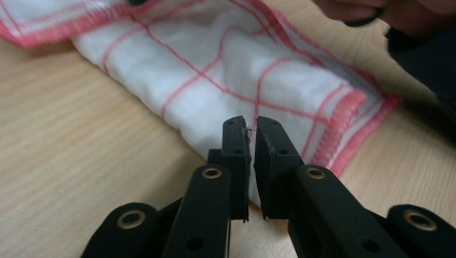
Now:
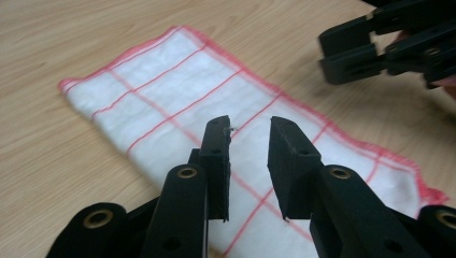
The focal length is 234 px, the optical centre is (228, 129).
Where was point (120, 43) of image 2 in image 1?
out of view
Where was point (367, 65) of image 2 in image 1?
moved
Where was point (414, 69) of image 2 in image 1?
moved
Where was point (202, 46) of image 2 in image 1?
out of view
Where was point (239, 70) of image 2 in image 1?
out of view
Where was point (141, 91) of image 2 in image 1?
out of view
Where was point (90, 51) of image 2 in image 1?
out of view
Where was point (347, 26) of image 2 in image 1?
moved
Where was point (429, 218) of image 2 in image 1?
on the gripper
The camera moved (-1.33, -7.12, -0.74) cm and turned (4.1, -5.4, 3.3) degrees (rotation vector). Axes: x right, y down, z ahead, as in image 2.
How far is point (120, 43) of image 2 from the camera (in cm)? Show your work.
Same point in image 1: out of view, so can't triangulate
Depth ≈ 24.4 cm
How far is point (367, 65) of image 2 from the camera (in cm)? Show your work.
Same point in image 1: it moved, so can't triangulate
Depth ≈ 16.7 cm
